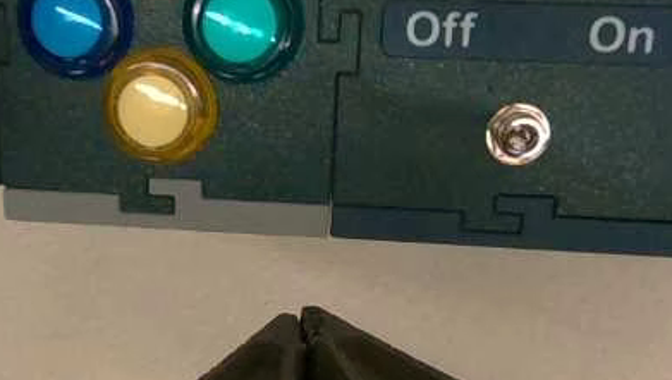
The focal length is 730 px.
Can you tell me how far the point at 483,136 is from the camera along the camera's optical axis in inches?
8.14

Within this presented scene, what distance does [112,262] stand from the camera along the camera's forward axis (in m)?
0.309

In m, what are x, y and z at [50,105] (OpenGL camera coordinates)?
(-0.083, 0.025, -0.206)

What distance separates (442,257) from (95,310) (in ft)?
0.501

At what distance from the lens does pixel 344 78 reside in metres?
0.203

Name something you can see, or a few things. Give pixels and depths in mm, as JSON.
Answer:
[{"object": "bottom switch", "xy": [516, 134], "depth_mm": 204}]

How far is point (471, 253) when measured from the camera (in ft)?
0.996

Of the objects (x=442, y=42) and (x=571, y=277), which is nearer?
(x=442, y=42)

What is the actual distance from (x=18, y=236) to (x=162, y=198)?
0.131 meters

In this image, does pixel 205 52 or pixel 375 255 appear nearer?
pixel 205 52

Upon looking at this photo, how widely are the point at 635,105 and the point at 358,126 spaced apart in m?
0.073

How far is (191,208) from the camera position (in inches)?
8.38

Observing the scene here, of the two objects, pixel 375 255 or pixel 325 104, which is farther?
pixel 375 255

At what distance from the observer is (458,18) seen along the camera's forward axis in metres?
0.199

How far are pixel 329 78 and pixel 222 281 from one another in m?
0.136

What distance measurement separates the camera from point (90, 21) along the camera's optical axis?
192 mm

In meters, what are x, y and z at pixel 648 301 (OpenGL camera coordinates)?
(0.125, -0.045, -0.309)

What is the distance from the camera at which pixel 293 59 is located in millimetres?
201
